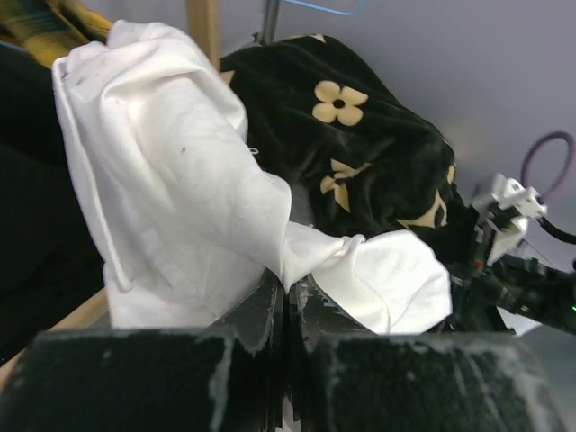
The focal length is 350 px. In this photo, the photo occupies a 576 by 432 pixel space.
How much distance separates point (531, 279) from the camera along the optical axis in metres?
0.330

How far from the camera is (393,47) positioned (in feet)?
2.364

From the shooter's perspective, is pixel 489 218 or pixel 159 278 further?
pixel 489 218

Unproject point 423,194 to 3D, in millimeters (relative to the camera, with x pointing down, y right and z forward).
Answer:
(-36, 231, 623)

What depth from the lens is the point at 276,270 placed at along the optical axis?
0.385ft

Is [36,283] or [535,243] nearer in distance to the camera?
[36,283]

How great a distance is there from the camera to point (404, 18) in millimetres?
671

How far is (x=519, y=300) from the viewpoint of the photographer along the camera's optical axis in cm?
33.6

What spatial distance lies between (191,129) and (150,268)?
0.217 ft

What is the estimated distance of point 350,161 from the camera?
0.633m

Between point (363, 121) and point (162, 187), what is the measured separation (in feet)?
1.845

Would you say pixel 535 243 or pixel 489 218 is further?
pixel 535 243

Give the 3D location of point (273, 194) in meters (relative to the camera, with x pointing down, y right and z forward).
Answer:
(-0.008, -0.008, 0.131)

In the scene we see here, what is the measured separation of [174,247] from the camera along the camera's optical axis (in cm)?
15.2

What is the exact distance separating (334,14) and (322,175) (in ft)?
1.239

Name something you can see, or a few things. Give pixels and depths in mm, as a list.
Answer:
- shirt (171, 180): 142 mm

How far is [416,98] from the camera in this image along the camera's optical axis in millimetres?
756

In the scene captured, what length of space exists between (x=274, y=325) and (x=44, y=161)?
1.119 feet
